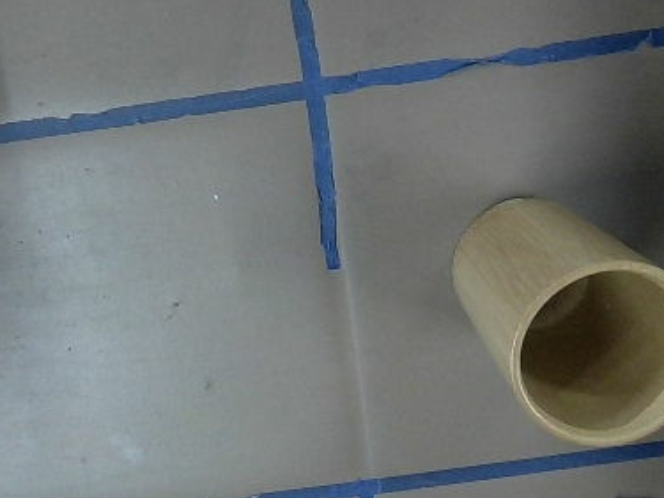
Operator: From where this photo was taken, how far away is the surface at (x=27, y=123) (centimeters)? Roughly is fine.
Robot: The depth of the surface at (x=27, y=123) is 43 cm.
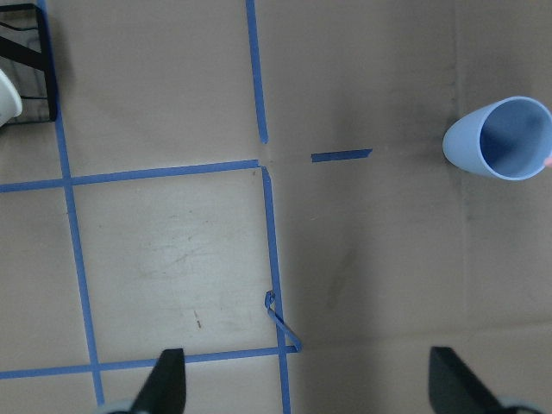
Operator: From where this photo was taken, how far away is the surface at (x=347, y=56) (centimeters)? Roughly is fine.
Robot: The depth of the surface at (x=347, y=56) is 47 cm.
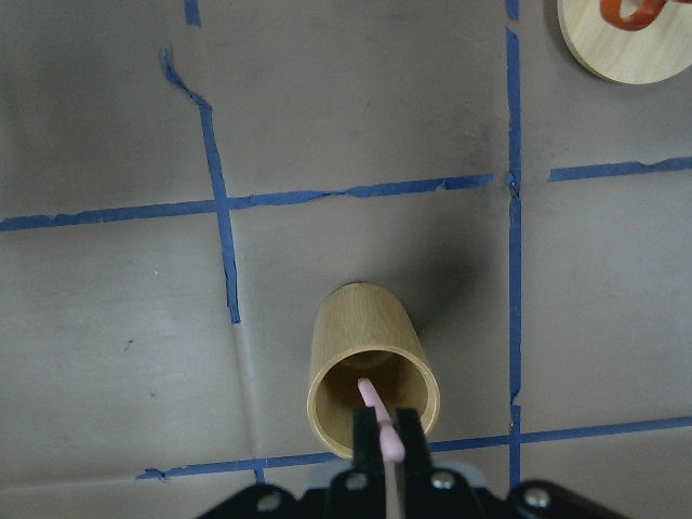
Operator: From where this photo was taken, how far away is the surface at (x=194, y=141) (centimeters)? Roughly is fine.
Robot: The depth of the surface at (x=194, y=141) is 39 cm.
